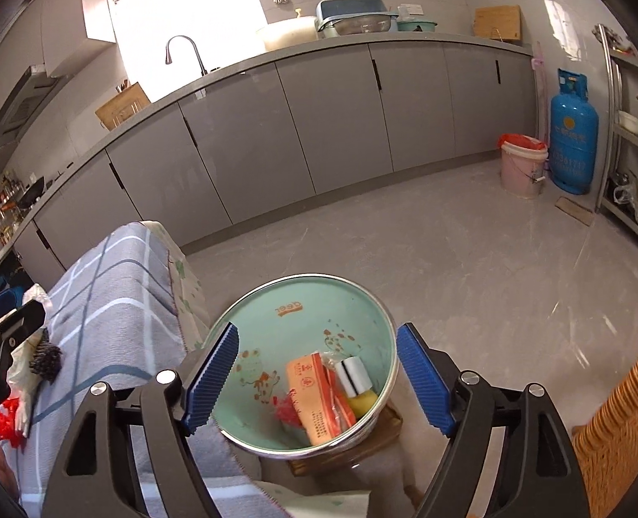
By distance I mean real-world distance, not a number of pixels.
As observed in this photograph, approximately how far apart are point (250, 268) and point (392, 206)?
26.47 inches

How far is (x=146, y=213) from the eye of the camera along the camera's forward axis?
1038 mm

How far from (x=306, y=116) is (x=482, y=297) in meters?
0.941

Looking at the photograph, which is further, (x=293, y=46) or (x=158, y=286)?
(x=293, y=46)

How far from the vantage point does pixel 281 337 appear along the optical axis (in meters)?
0.368

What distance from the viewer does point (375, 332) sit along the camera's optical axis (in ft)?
0.948

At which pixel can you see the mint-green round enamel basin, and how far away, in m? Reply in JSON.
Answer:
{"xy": [273, 320], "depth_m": 0.352}

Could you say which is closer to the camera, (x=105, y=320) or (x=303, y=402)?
(x=105, y=320)

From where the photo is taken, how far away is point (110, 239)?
0.391 meters

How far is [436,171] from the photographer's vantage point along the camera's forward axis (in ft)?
4.094

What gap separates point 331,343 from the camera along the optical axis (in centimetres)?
39.7

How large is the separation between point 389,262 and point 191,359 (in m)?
0.827

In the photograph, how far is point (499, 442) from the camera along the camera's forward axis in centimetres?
32.0

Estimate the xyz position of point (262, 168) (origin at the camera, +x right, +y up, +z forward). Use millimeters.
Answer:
(-246, 396, 1064)

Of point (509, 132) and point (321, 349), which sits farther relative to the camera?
point (509, 132)

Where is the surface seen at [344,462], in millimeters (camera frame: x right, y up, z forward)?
(46, -364, 353)

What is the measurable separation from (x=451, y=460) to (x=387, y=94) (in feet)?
4.031

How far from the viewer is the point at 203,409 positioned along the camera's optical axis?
0.070m
